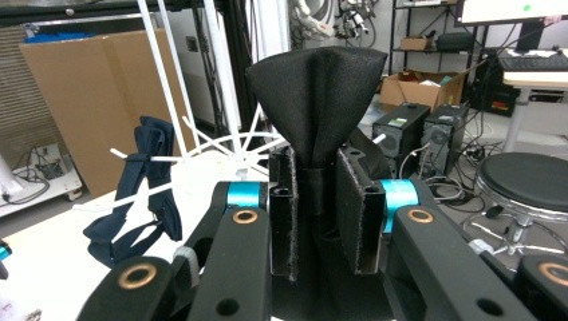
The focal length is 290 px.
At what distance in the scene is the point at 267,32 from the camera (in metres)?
1.386

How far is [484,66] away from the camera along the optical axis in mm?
2288

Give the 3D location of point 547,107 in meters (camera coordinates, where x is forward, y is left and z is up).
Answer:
(1.346, -1.230, 0.249)

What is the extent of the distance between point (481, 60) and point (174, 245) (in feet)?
9.151

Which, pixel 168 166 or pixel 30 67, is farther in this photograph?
pixel 30 67

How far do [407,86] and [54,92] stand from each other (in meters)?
2.377

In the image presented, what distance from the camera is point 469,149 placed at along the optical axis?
1.767 meters

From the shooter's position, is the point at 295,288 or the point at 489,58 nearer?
the point at 295,288

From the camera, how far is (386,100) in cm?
257.0

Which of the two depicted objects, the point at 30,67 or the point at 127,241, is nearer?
the point at 127,241

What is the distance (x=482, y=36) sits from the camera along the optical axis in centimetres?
239.4

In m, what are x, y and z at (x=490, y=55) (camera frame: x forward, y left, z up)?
(2.276, -1.639, 0.834)

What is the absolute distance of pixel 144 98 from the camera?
6.116 feet

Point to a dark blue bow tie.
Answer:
(164,202)

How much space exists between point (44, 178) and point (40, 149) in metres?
0.375

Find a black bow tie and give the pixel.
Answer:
(318,100)

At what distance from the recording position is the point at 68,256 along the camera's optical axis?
1.445 feet

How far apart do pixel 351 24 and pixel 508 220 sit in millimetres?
2219

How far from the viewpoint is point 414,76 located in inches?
99.60
